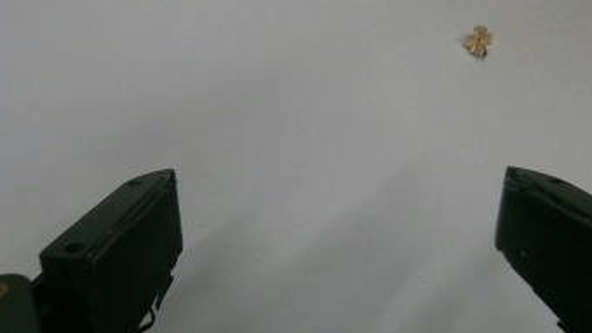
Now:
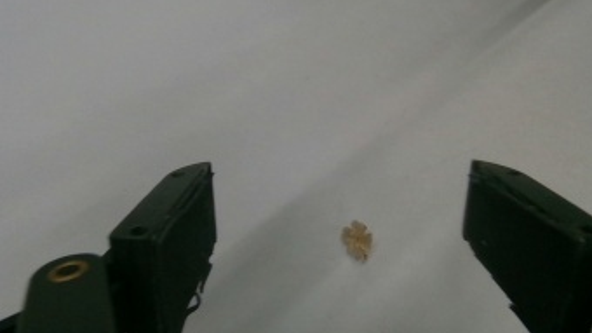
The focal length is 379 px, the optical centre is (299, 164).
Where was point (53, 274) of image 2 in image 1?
on the gripper
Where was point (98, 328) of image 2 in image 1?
on the gripper
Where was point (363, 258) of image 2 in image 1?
[479, 60]
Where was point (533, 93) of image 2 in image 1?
out of view
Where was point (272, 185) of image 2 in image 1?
[400, 15]
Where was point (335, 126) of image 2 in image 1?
out of view
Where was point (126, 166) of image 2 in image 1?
out of view
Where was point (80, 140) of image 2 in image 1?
out of view
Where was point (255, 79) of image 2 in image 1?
out of view
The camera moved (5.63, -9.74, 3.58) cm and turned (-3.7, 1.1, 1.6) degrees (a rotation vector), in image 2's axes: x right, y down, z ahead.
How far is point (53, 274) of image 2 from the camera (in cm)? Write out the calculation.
Match in image 1: it moves with the camera, so can't triangulate
Estimated depth ≈ 6.4 cm
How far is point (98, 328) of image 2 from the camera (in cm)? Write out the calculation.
Match in image 1: it moves with the camera, so can't triangulate
Estimated depth ≈ 5.3 cm
